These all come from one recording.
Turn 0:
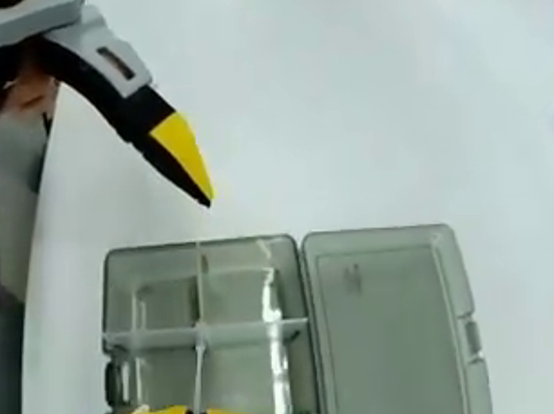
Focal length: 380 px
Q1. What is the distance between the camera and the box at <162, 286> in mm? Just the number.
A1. 250

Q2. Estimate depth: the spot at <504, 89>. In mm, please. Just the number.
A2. 402

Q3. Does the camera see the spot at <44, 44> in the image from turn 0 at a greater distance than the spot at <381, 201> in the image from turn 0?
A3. no

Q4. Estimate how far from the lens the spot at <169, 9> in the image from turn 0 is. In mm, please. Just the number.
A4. 424

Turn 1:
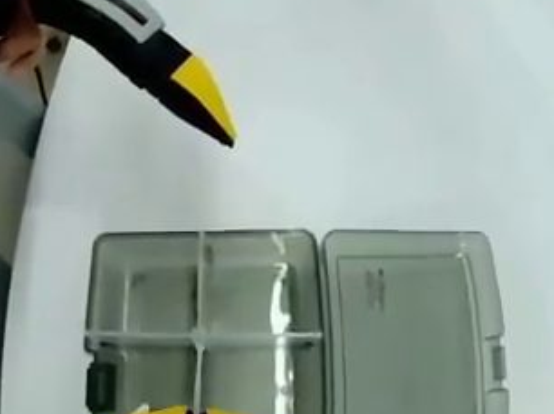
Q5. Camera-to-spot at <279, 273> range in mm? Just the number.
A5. 230

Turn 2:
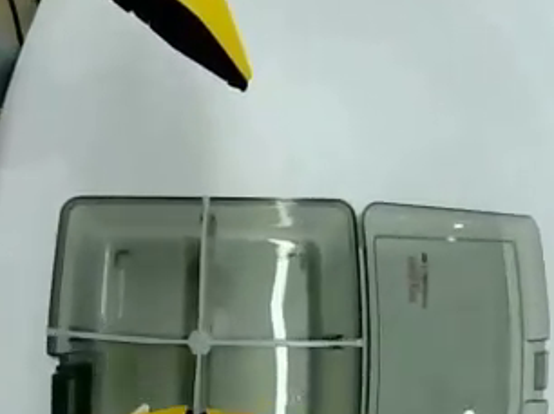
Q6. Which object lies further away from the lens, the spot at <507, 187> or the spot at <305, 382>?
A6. spot at <507, 187>

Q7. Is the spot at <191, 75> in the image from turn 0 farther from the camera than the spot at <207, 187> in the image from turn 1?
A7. yes

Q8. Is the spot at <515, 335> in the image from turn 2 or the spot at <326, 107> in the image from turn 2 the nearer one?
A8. spot at <515, 335> in the image from turn 2

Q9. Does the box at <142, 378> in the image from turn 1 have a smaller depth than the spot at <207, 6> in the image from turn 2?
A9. no

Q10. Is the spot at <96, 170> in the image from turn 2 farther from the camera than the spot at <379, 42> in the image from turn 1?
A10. no

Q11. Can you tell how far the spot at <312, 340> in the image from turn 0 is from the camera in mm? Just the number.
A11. 202

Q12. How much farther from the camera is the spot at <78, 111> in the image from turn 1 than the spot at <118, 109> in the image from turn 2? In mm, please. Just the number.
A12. 72

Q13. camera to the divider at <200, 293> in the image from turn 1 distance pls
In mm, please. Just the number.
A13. 219

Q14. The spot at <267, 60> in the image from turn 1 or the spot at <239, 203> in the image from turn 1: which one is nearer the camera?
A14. spot at <239, 203> in the image from turn 1

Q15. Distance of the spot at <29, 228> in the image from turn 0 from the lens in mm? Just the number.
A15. 280

